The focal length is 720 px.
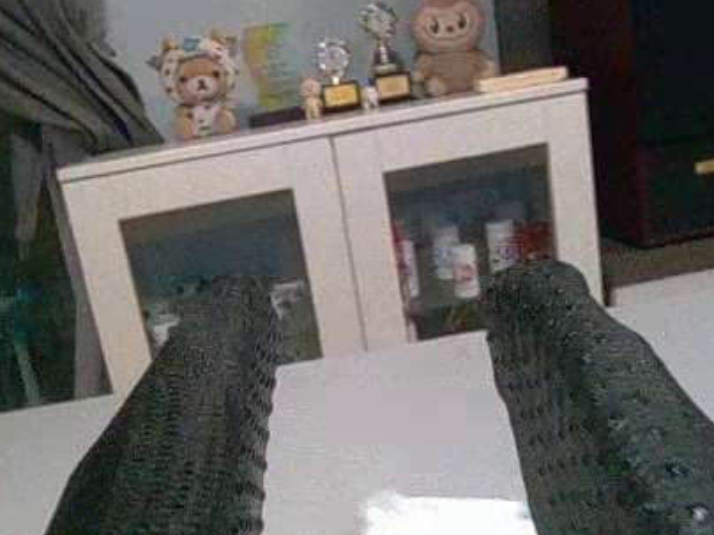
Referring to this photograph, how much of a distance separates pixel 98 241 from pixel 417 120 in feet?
1.504

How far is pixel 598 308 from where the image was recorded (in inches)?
3.25

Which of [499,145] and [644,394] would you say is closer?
[644,394]

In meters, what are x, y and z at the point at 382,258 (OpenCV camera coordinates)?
(0.035, -0.014, 1.004)

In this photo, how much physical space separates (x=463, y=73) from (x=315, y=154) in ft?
1.331

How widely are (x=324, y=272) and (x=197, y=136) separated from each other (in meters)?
0.353

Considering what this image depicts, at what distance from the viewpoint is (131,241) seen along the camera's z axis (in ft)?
3.134

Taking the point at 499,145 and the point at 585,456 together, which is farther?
the point at 499,145

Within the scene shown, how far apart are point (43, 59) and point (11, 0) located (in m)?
0.100

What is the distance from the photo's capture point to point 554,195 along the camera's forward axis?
1019 millimetres

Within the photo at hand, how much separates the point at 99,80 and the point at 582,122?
2.544 ft

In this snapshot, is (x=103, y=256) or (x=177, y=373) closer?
(x=177, y=373)

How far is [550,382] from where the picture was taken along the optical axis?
0.080 m

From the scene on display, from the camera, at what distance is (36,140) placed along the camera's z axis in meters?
1.249

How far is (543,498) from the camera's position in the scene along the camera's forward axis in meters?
0.087

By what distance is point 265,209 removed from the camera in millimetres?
975

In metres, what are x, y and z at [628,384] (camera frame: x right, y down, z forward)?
(0.026, 0.011, 0.069)

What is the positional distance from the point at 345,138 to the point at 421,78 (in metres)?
0.346

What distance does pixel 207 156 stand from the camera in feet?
3.082

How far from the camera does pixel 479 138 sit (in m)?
0.984

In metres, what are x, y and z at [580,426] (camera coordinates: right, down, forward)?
(0.022, 0.016, 0.072)
